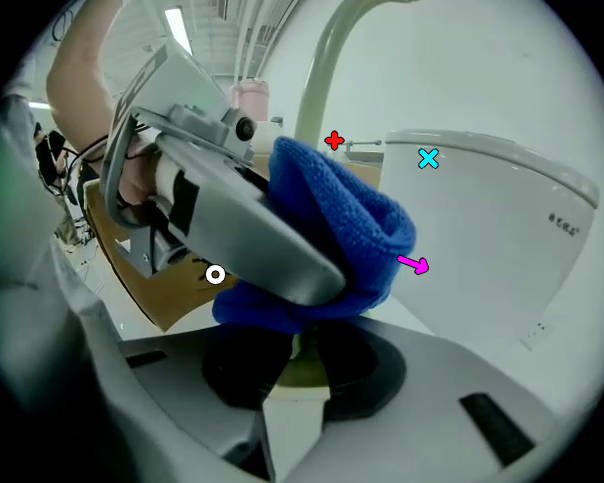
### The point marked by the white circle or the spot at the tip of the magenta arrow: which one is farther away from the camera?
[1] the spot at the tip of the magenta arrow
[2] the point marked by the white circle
[2]

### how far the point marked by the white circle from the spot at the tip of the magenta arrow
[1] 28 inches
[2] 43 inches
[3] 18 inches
[3]

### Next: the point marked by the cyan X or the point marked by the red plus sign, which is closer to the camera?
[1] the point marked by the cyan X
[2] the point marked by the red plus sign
[1]

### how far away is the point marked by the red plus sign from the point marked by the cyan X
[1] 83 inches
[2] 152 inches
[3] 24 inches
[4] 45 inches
[3]

